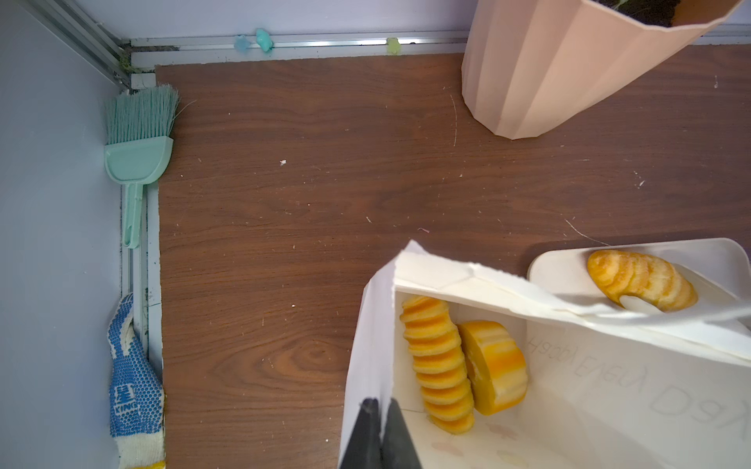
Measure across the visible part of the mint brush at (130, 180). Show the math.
True size ≈ 19.5 cm
Edges: (122, 241), (144, 89)
Apparent size = √((144 − 122)² + (241 − 89)²) = 154 px
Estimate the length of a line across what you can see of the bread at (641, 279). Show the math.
True size ≈ 5.0 cm
Edges: (639, 298), (646, 254)
Apparent size = √((646 − 639)² + (298 − 254)²) = 45 px
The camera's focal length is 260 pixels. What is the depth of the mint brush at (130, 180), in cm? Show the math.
Depth = focal length × true size ÷ apparent size = 260 × 19.5 ÷ 154 = 32.9 cm
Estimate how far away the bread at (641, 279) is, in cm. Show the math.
Depth = focal length × true size ÷ apparent size = 260 × 5.0 ÷ 45 = 28.9 cm
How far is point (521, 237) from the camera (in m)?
0.36
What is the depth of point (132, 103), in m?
0.36
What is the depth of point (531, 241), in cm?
35.7
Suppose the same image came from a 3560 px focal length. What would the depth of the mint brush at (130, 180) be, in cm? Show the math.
Depth = focal length × true size ÷ apparent size = 3560 × 19.5 ÷ 154 = 450.8 cm
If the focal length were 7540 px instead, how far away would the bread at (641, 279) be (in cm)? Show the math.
Depth = focal length × true size ÷ apparent size = 7540 × 5.0 ÷ 45 = 837.8 cm
